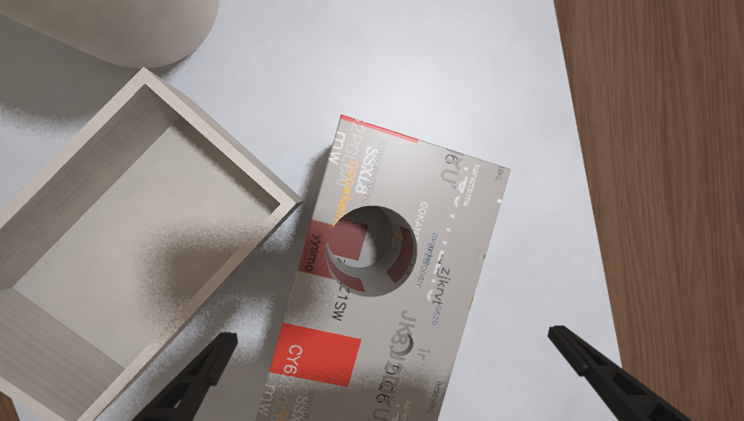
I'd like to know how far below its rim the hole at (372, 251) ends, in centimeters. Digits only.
4.7

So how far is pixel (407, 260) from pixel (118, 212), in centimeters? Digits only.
14.3

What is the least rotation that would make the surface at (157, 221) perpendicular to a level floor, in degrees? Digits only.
90

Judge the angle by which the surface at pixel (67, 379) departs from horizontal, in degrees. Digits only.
90

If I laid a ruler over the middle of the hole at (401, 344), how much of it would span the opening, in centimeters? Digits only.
1.0

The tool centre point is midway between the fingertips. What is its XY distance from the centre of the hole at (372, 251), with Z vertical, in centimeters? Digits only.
2.2

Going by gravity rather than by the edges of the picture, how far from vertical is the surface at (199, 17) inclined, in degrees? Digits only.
5

